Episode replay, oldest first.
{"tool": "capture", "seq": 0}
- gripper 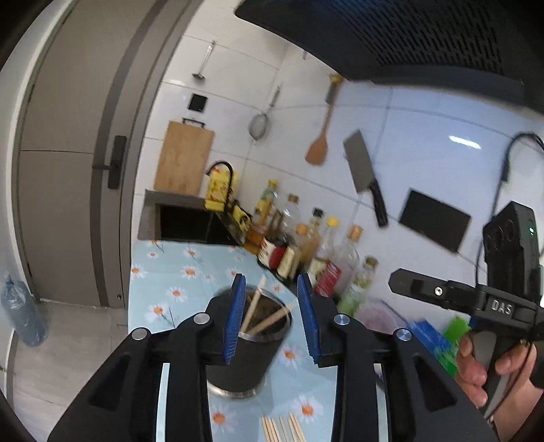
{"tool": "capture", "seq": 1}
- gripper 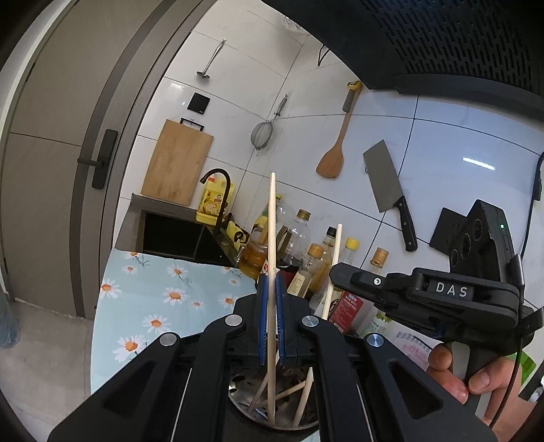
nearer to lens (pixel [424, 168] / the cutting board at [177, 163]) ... Pixel [424, 168].
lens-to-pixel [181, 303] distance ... 398 mm.
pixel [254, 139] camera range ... 942 mm.
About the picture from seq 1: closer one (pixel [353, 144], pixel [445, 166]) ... Pixel [445, 166].
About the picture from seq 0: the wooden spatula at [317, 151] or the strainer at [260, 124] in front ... The wooden spatula.
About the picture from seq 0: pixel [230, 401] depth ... 244 mm.
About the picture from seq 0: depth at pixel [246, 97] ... 1005 mm.
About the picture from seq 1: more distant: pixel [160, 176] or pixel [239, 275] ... Pixel [160, 176].
